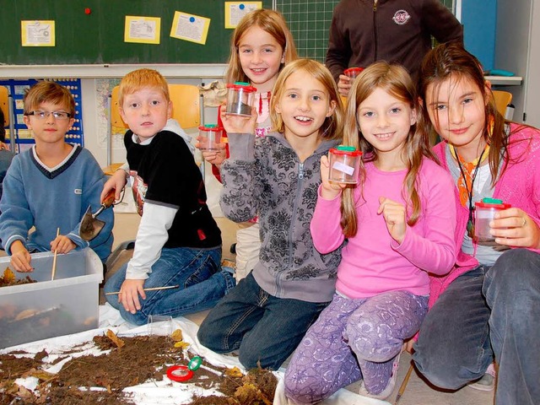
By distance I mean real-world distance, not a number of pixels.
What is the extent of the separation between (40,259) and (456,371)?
5.92ft

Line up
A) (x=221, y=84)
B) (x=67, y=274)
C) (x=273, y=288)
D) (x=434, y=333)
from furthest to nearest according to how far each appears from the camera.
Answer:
(x=221, y=84)
(x=67, y=274)
(x=273, y=288)
(x=434, y=333)

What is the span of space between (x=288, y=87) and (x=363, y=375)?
1.03m

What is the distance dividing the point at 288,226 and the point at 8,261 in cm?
131

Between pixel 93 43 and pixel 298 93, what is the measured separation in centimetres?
293

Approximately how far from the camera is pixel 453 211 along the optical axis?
167 centimetres

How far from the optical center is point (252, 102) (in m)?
1.93

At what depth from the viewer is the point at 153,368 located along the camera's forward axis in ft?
5.93

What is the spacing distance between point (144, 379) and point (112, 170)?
1.98m

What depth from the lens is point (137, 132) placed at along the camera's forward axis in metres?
2.31

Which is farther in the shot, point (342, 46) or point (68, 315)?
point (342, 46)

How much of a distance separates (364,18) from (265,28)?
1280 mm

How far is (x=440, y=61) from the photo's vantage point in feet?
5.58

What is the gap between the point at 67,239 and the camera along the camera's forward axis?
7.57 feet

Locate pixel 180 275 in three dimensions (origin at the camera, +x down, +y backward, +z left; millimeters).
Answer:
(327, -2301, 403)

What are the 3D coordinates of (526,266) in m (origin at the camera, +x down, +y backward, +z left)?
(0.17, -1.37, -0.68)

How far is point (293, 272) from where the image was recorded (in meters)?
1.91

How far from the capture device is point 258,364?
1.78 metres

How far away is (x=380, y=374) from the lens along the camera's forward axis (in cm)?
165

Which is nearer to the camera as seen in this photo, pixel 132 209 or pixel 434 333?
pixel 434 333

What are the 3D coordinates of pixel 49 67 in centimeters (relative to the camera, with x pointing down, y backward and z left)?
(-112, -424, 182)

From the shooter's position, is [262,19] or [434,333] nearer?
[434,333]

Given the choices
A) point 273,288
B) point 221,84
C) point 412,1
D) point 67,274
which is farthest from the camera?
point 221,84
